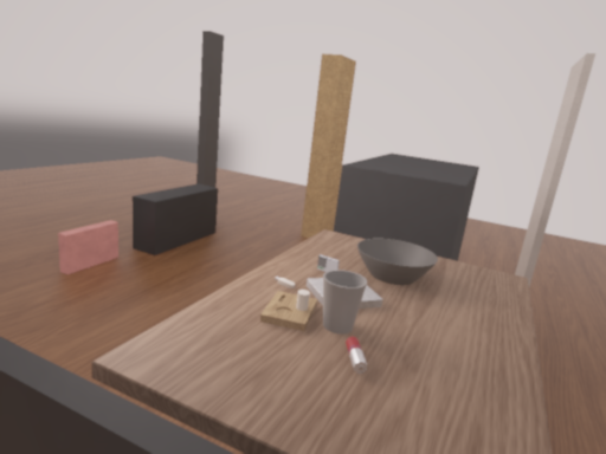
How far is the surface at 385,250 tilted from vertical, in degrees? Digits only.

33

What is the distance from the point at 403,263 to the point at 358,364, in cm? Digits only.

49.3

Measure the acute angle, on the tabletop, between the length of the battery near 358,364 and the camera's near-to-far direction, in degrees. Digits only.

6

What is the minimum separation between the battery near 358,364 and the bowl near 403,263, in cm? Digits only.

27.1

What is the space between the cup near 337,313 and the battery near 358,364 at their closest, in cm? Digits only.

3.8

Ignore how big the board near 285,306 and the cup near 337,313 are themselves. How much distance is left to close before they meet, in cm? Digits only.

2.4

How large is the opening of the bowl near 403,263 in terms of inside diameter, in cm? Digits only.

18.6

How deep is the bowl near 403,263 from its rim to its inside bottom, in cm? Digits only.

5.8

